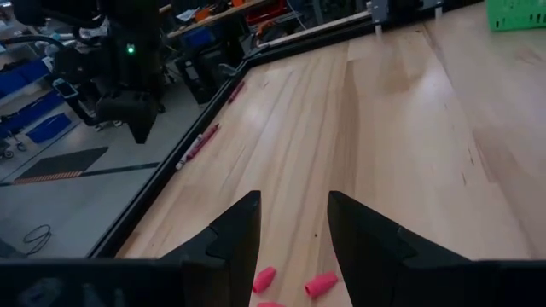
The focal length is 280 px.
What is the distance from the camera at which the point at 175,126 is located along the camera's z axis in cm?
298.3

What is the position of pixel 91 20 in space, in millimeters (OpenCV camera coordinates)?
(-192, -143, 287)

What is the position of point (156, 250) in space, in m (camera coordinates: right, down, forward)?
(-0.131, 0.105, 0.305)

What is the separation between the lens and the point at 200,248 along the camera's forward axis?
6.2 centimetres

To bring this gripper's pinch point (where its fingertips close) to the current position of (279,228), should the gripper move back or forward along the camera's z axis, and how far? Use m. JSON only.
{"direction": "forward", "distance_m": 0.156}

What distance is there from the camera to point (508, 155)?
0.773 ft

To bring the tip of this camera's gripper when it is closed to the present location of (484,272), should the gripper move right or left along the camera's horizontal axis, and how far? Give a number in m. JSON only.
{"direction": "right", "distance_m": 0.020}

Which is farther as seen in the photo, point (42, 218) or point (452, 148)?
point (42, 218)

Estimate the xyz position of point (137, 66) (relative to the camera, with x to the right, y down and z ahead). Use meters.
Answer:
(-0.159, -0.104, 0.319)

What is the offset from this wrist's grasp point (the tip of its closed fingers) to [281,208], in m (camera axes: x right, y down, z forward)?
(-0.004, 0.035, 0.177)

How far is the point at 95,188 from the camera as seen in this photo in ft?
8.244

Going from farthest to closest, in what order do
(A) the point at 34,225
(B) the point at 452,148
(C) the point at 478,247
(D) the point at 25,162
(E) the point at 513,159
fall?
(D) the point at 25,162 → (A) the point at 34,225 → (B) the point at 452,148 → (E) the point at 513,159 → (C) the point at 478,247

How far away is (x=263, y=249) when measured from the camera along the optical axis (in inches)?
9.99

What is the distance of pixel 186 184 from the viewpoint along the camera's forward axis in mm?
389

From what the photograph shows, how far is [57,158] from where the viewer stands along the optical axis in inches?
143.03

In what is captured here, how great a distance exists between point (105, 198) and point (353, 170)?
2.534m

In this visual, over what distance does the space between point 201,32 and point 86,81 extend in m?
3.105

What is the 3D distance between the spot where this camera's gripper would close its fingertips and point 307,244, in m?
0.144

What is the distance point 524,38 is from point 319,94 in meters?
0.277

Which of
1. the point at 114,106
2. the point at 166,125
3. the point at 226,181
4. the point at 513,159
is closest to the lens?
the point at 513,159

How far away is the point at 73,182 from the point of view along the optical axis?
2.796m

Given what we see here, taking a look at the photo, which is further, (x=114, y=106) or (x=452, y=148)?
(x=114, y=106)

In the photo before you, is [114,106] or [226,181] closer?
[114,106]

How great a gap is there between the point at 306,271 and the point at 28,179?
175.54 inches

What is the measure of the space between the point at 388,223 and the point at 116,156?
10.941 feet

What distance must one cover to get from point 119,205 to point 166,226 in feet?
6.871

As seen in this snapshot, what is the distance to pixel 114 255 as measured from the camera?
0.323 meters
